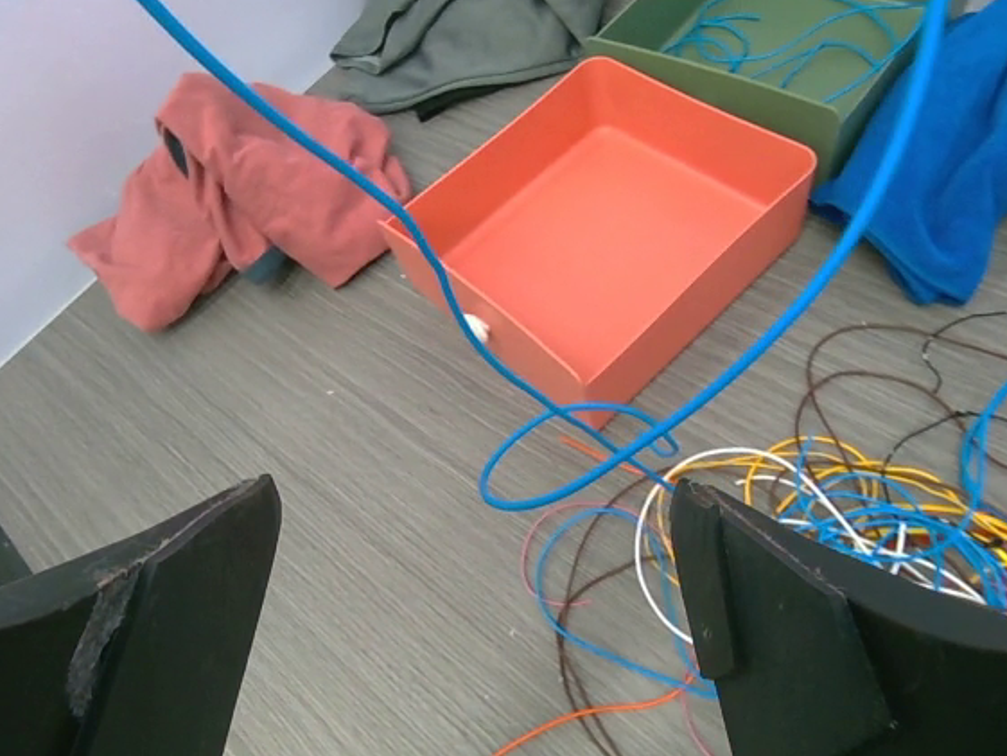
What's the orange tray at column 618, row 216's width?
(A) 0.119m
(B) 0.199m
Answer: B
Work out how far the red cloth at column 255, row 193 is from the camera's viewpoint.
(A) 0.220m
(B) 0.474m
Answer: B
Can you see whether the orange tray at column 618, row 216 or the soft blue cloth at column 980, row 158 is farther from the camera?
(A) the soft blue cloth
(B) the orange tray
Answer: B
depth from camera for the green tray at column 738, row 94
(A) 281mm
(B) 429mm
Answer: B
